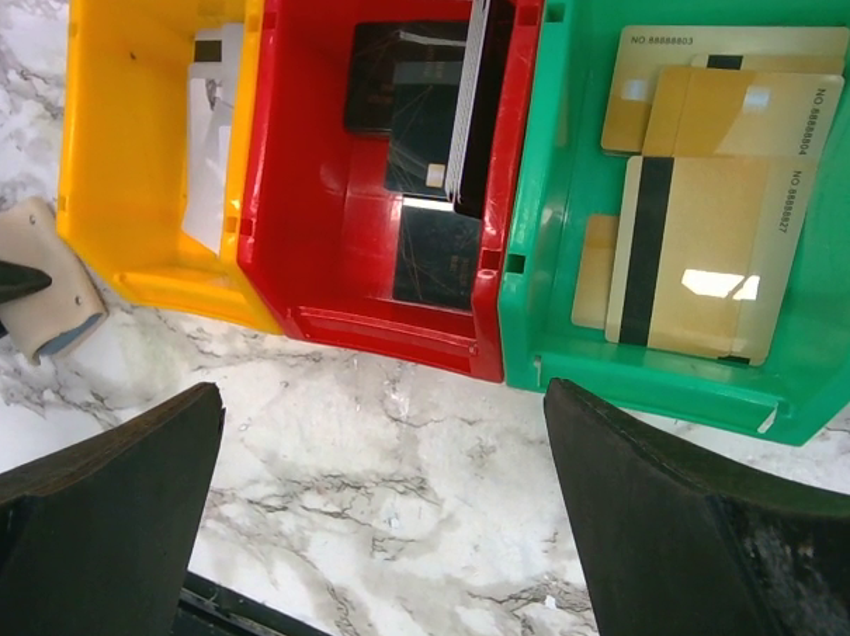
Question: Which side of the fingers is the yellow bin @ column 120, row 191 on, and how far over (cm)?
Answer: 15.6 centimetres to the left

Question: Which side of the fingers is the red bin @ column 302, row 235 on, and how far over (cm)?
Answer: 4.5 centimetres to the left

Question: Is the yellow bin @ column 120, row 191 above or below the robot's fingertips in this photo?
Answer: above

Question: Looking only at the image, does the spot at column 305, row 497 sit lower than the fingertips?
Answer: yes

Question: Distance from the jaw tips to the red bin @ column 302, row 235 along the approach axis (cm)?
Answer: 13.4 centimetres

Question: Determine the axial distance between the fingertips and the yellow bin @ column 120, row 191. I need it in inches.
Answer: 7.1 inches

